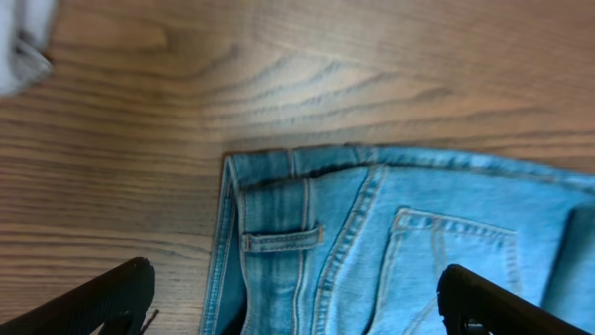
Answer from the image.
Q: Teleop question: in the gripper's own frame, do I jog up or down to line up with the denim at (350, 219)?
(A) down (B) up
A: A
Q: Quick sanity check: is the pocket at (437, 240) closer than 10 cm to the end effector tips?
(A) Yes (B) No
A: B
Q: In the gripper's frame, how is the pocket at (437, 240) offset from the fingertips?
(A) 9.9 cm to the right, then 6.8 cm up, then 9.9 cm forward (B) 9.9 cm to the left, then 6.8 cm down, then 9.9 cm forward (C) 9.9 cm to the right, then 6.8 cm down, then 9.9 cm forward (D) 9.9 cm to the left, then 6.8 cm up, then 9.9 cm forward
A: C
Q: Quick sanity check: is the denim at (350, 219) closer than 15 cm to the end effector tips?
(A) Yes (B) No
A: A
